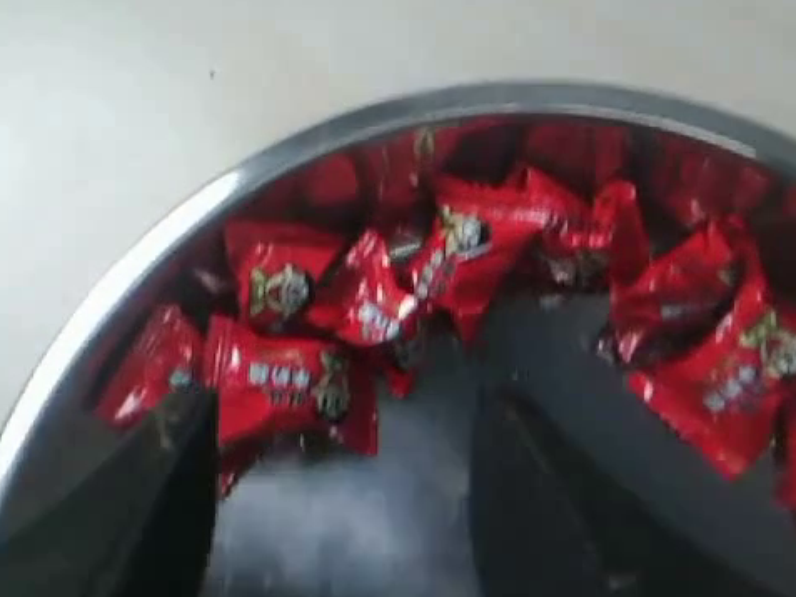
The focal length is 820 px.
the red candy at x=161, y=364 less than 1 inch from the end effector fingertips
no
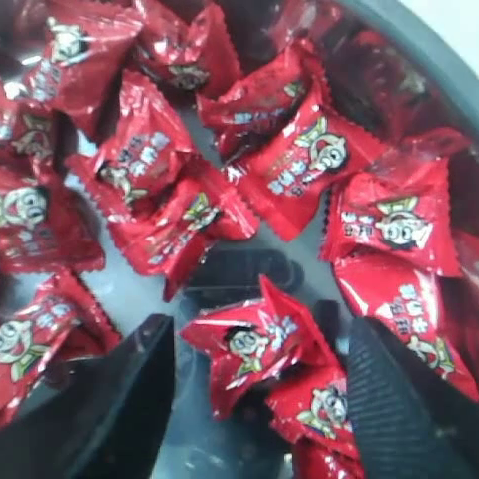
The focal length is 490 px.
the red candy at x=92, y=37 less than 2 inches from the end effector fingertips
no
